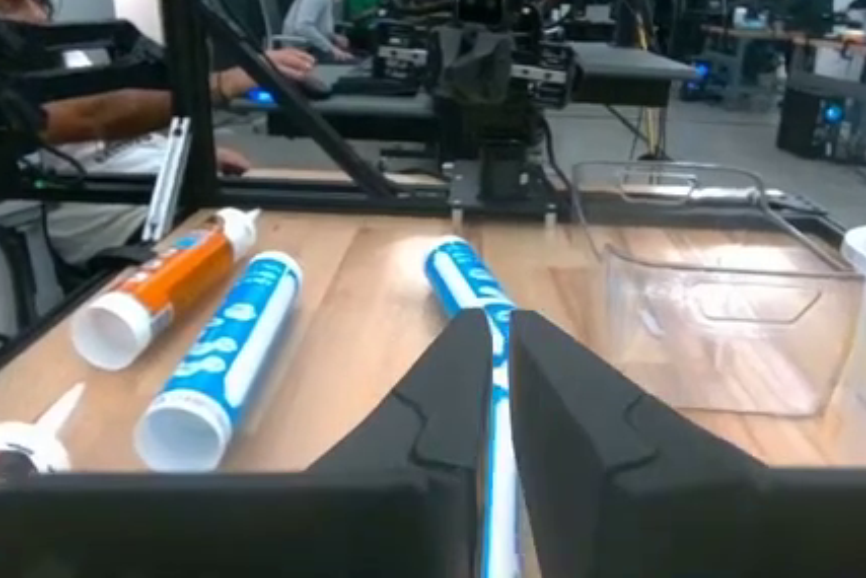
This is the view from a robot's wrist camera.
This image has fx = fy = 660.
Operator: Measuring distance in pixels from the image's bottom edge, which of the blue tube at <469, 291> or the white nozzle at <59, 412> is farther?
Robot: the blue tube
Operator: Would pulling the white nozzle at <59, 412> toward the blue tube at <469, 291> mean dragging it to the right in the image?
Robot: yes
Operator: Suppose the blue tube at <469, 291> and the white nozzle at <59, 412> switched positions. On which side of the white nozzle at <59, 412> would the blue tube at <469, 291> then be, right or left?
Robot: left
